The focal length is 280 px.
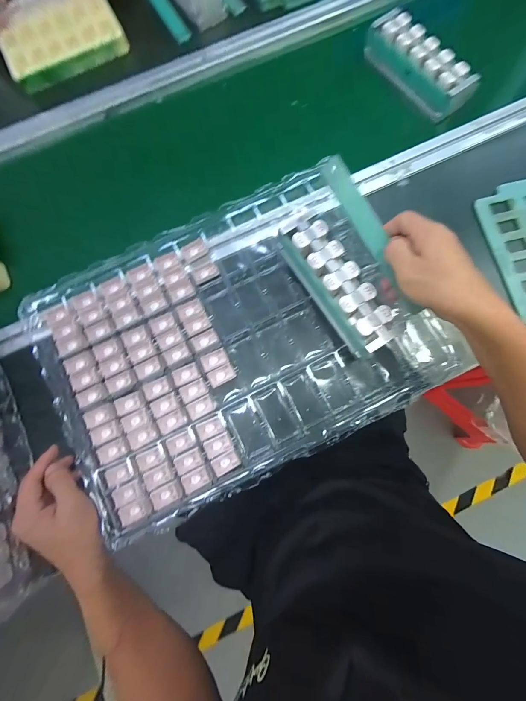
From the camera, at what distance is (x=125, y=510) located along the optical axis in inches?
13.79

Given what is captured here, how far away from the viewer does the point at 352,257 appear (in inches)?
15.89

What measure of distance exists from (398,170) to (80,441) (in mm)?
604

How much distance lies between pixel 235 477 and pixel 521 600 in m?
0.262

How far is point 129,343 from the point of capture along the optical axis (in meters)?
0.391

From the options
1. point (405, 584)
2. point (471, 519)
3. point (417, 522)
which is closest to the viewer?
point (405, 584)

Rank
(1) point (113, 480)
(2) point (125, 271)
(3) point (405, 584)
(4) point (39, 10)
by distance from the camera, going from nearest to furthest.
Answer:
(3) point (405, 584) → (1) point (113, 480) → (2) point (125, 271) → (4) point (39, 10)

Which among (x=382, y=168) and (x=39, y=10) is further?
(x=39, y=10)

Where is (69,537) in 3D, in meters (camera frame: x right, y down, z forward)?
(-0.212, 0.204, 0.306)

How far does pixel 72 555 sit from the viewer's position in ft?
1.004

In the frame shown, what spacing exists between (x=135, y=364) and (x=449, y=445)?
1.120m

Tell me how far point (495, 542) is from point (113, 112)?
153.9cm

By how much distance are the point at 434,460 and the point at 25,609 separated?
1.514 metres

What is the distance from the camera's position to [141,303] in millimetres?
398

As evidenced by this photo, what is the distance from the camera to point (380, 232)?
1.038 ft

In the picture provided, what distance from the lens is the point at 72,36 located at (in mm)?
494

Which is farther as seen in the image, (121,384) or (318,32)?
(318,32)

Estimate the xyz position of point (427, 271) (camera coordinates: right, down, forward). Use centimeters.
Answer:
(15.3, -7.4, 26.1)

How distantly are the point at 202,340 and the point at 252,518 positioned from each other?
0.292 meters

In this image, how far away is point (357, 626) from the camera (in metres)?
0.207

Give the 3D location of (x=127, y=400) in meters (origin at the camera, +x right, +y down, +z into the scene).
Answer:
(-0.182, 0.067, 0.377)

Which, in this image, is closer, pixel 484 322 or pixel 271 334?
pixel 484 322

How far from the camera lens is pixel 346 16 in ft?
1.759
